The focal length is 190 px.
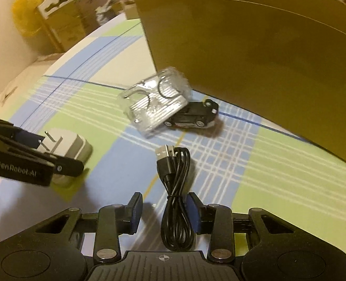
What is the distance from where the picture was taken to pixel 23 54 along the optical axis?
1.165 m

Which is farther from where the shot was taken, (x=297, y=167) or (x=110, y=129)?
(x=110, y=129)

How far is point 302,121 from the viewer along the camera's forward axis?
0.559ft

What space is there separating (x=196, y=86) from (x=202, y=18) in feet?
0.316

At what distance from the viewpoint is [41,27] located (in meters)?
1.020

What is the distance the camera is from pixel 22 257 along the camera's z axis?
41 millimetres

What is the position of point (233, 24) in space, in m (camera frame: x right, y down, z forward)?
(0.053, -0.101, 0.143)

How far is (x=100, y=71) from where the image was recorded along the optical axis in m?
0.330

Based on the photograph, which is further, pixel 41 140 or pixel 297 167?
pixel 41 140

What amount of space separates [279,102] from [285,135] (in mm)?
40

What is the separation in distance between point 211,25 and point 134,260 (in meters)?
0.185

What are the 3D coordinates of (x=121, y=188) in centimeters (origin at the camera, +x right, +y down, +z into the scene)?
(-5.1, 4.7, 18.4)

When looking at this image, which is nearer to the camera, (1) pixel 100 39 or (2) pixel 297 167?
(2) pixel 297 167

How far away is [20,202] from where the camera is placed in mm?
187

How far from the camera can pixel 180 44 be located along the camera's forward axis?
20.1 cm

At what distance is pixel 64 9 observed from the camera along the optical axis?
843mm

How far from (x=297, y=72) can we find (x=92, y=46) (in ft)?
1.481
